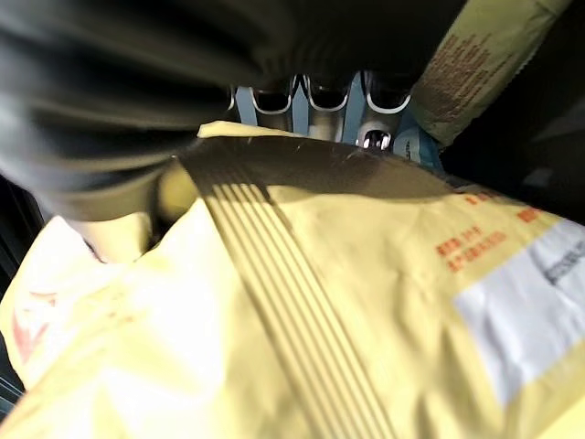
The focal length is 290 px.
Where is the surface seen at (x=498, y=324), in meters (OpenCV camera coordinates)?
(0.049, 0.020, 0.065)

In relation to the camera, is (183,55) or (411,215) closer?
(183,55)

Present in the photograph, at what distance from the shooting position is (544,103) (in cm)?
11.6

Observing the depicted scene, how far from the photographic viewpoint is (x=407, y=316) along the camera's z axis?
0.064m

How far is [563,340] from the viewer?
0.208 ft

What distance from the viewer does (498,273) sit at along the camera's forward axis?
0.073m

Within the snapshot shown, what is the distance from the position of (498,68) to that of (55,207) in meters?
0.166

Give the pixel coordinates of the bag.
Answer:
(347, 312)

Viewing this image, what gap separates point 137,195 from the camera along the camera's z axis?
6.7 cm

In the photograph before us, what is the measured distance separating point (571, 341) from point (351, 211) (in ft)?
0.185

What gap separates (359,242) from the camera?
73 millimetres

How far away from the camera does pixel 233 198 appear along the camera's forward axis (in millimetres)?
74

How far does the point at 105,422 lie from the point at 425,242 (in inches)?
3.21

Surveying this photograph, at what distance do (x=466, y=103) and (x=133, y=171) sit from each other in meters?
0.147

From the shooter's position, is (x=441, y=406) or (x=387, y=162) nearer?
(x=441, y=406)

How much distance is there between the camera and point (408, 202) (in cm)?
8.4

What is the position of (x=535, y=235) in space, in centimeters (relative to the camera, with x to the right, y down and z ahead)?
(7.2, 0.1, 8.1)
